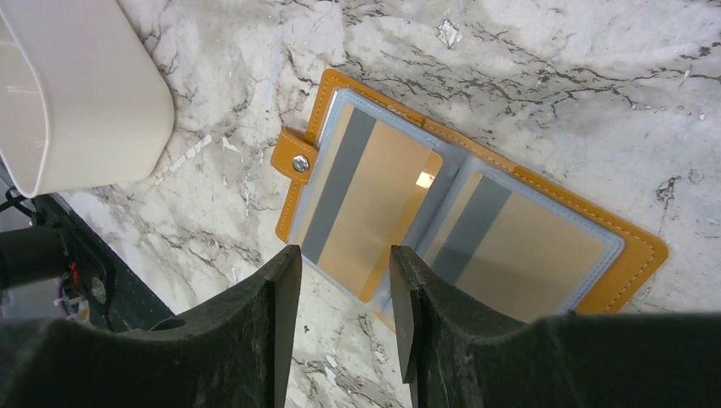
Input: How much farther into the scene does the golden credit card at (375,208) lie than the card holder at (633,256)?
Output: 4 cm
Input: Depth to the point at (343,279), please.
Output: 19 cm
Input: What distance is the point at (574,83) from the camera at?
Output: 13 cm
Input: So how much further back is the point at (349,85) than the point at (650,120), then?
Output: 6 cm
